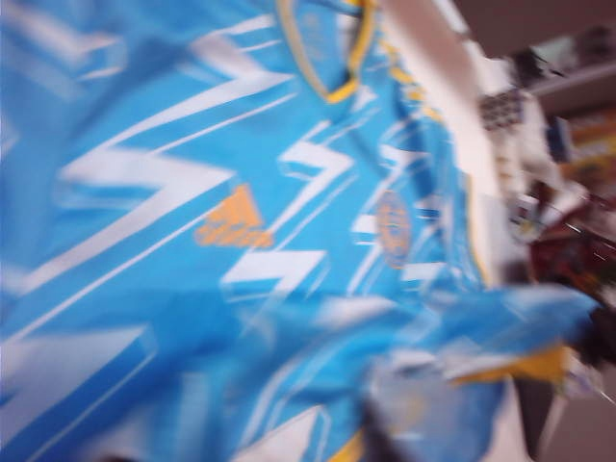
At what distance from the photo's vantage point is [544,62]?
1.36 m

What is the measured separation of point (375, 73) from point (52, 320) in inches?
13.81

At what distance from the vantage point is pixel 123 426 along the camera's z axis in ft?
0.50

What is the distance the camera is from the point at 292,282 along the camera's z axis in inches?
10.05

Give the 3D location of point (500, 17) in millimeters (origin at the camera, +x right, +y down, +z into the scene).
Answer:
(272, -317, 649)

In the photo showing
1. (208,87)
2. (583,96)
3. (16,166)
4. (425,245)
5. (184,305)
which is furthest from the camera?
(583,96)

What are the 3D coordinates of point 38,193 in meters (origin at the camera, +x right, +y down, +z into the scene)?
(-0.094, -0.013, 0.149)

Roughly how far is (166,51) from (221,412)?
16.7 cm

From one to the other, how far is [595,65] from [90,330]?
3.401ft

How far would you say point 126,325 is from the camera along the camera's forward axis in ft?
0.55

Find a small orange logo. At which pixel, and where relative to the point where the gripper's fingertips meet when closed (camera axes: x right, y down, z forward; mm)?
[233,219], offset (-34, -44, 133)

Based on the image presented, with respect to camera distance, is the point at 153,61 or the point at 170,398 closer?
the point at 170,398

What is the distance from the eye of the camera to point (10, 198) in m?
0.14

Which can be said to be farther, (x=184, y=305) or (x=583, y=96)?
(x=583, y=96)

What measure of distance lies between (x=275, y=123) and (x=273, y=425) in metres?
0.17

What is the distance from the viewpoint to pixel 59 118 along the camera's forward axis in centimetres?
16.2

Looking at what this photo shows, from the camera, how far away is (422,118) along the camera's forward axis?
1.571ft

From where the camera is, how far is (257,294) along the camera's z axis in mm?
227
